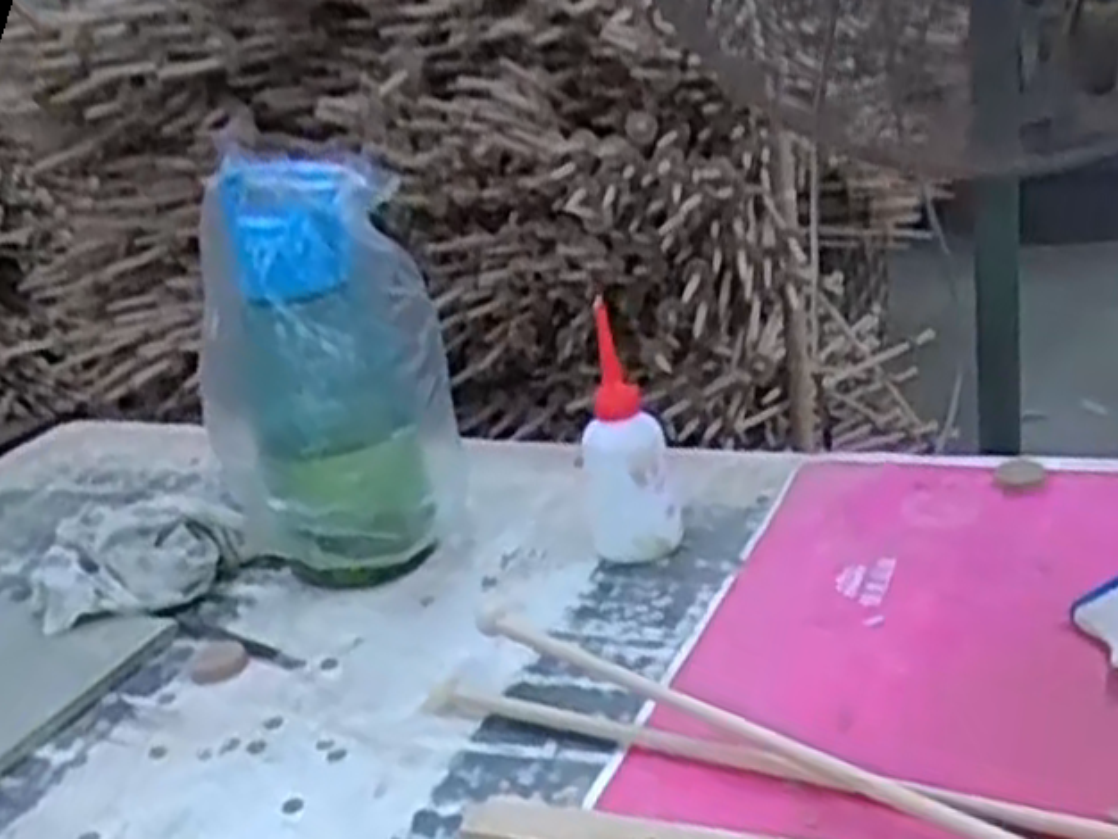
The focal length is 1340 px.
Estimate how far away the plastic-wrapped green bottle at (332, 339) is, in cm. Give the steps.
Opposite edges: (282, 155), (360, 586)
True span ≈ 29.8 cm
Span in the image = √((360 - 282)² + (586 - 155)²) = 438 px
Distance from the camera = focal length × true span / span in the image = 1340 × 29.8 / 438 = 91.2 cm
